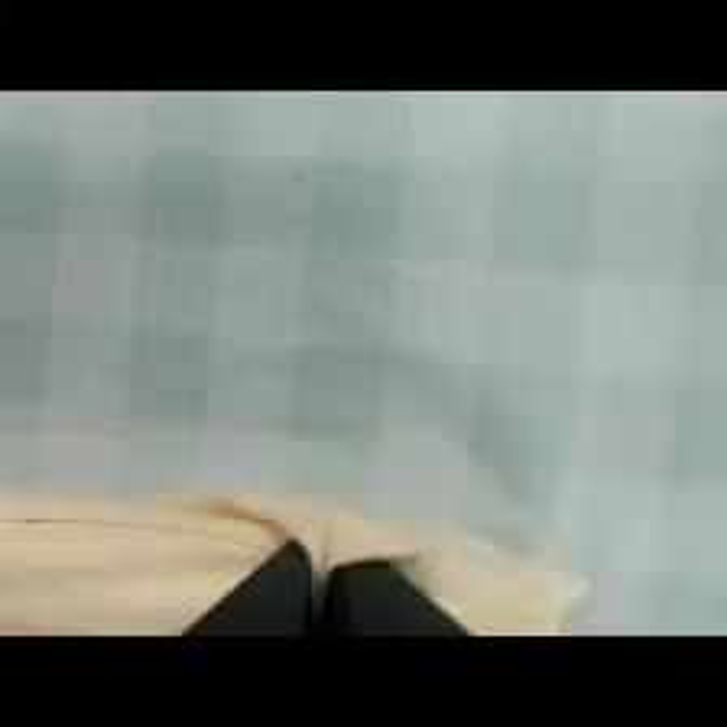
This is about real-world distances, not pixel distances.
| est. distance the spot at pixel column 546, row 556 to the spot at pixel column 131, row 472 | 189 mm |
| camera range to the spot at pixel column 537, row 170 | 313 mm |
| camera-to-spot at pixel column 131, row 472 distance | 345 mm |
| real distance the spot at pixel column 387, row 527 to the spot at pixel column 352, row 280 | 110 mm |
